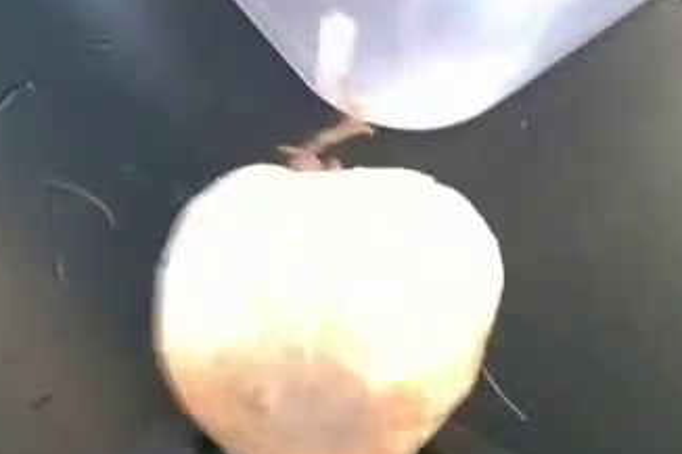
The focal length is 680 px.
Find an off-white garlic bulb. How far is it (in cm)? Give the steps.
Position in the image: (331, 277)
Edge pixels: (156, 320), (434, 431)
Size in pixels = sqrt((434 - 156)^2 + (431 - 320)^2) = 299 px
True size: about 3.8 cm
Depth = focal length * true size / size in pixels = 680 * 3.8 / 299 = 8.6 cm
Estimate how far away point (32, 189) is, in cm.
11.3
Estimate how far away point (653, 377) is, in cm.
10.7
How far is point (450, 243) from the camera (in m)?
0.09
